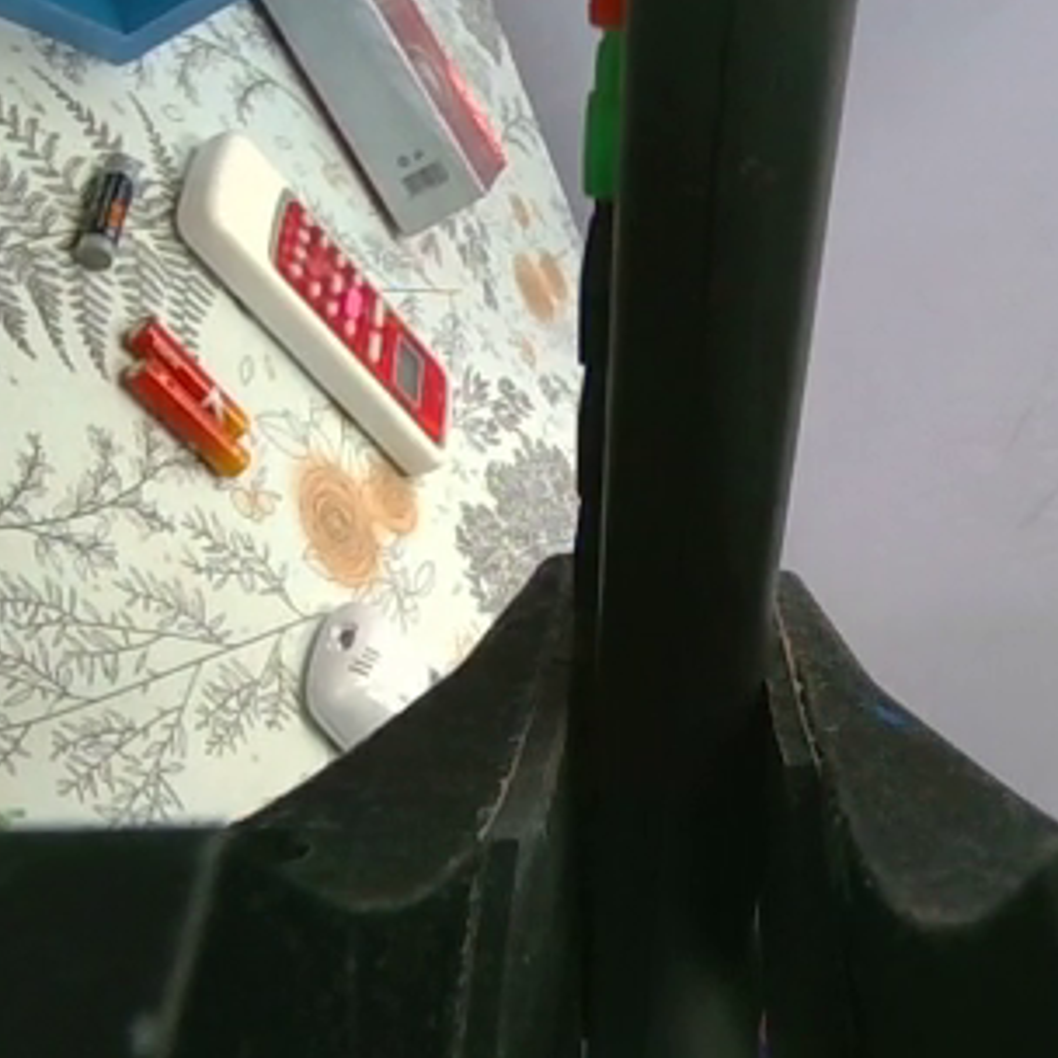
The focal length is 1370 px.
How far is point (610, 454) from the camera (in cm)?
9.0
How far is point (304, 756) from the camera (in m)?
0.380
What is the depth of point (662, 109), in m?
0.077
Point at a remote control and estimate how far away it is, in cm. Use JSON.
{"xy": [241, 214], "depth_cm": 43.0}
